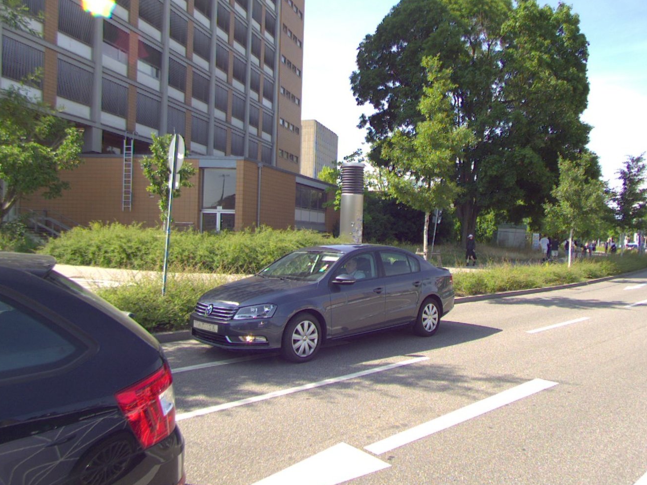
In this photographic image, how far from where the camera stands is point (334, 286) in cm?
654

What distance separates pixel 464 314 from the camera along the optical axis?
10.4 metres

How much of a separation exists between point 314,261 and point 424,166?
572 cm

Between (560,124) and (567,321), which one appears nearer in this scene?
(567,321)

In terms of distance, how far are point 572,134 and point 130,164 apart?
26.5 meters

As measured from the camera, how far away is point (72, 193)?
26880mm

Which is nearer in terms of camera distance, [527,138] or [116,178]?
[116,178]

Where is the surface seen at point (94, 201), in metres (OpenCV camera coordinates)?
(-12.59, -2.17, 26.59)

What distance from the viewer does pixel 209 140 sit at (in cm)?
4342

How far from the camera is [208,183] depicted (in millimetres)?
26390

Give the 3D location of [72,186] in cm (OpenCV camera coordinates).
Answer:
(-1400, -299, 2690)

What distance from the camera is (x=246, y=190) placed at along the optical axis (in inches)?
986

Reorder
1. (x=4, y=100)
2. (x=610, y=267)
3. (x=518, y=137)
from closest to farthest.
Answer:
(x=4, y=100)
(x=610, y=267)
(x=518, y=137)

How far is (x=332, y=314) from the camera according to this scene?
6403mm

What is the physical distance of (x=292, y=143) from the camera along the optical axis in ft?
202

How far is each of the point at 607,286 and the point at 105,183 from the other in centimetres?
2426

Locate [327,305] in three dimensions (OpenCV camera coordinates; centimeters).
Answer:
(5, 78, 633)

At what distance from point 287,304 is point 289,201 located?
24013mm

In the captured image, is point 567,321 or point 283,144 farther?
point 283,144

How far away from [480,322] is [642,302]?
6.68 m

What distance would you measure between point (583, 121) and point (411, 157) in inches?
904

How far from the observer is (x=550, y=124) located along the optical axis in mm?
35370

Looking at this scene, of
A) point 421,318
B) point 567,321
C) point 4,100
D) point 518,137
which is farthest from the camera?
point 518,137
